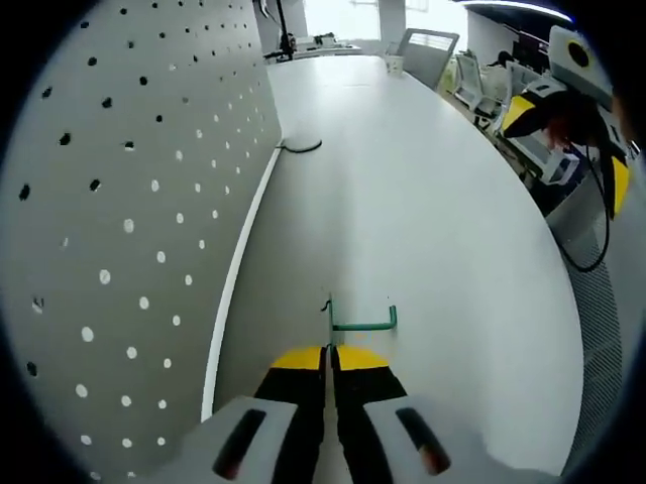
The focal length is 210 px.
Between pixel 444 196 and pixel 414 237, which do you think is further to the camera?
pixel 444 196

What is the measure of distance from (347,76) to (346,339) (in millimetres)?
764

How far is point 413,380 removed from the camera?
108mm

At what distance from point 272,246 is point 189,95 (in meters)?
0.136

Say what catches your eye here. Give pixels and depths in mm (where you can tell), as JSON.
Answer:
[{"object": "black cable", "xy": [304, 150]}, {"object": "green hook", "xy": [364, 327], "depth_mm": 133}, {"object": "chair", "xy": [424, 50]}]

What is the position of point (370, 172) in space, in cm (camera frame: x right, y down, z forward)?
(4.9, -8.0, 22.0)

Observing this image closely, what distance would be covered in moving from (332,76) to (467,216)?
689 mm

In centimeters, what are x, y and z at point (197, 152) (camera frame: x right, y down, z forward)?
(-8.1, -5.9, 10.8)

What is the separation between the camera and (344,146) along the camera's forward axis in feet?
0.841

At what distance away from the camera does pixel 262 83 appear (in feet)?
0.614

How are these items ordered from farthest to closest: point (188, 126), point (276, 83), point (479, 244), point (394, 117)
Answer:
point (276, 83)
point (394, 117)
point (479, 244)
point (188, 126)

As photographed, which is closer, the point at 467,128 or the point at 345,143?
the point at 345,143

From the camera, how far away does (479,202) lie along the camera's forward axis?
185mm

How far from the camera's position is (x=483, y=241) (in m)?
0.158

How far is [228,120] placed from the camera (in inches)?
5.40

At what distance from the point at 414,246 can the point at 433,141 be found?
19.8 cm

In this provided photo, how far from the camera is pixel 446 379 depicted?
0.104 meters

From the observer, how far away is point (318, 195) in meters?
0.207
